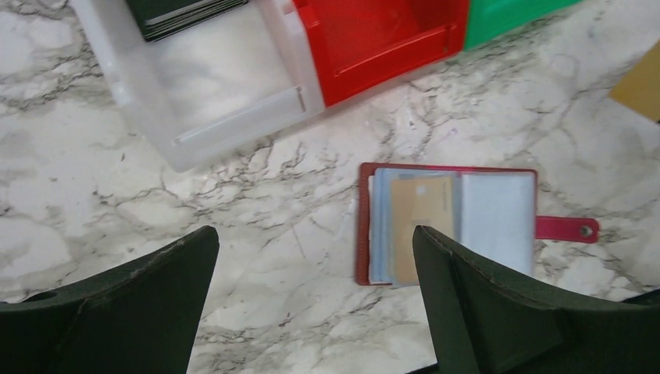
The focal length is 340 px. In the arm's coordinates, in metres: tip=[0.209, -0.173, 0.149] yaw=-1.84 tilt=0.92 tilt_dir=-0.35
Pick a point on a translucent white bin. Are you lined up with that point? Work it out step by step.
Translucent white bin: at (214, 86)
Where the gripper would land if lowered straight down: (305, 221)
Offset right in the image ≈ -0.074 m
Offset up in the image ≈ 0.111 m
Image right, in the arm's axes = (cos(yaw), sin(yaw)) = (cos(-1.84), sin(-1.84)) = (-0.266, -0.964)
Image up, in the arm's axes = (-sin(yaw), cos(yaw)) = (0.964, -0.266)
Move = offset right · image right + offset up · image up = -0.074 · (-0.266, -0.964) + 0.111 · (0.964, -0.266) = (0.127, 0.042) m
Target = tip + move = (0.209, -0.173) + (0.127, 0.042) = (0.336, -0.131) m
Distance to move = √(0.127² + 0.042²) = 0.134 m
Lined up (within 0.02 m)? 0.134 ≥ 0.02, so no
